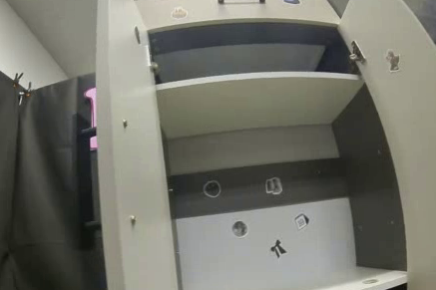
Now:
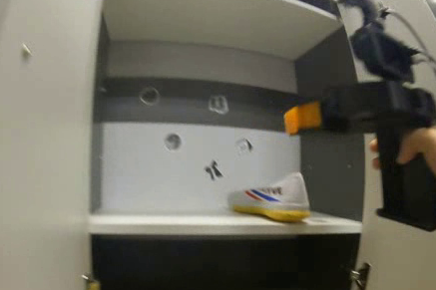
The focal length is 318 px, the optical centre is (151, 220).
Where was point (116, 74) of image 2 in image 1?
[178, 171]
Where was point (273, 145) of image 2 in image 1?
[327, 213]
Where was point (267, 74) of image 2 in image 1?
[310, 145]
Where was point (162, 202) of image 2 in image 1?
[234, 282]
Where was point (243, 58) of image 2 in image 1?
[285, 135]
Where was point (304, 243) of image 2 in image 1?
out of view
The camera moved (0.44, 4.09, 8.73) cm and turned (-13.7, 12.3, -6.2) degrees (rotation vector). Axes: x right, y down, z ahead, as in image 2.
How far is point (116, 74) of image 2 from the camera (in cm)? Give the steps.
In image 1: (178, 171)
Lens distortion: too large to triangulate
Estimated depth ~ 60.4 cm
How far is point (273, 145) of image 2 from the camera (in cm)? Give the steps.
In image 1: (327, 213)
Lens distortion: too large to triangulate
Estimated depth ~ 67.5 cm
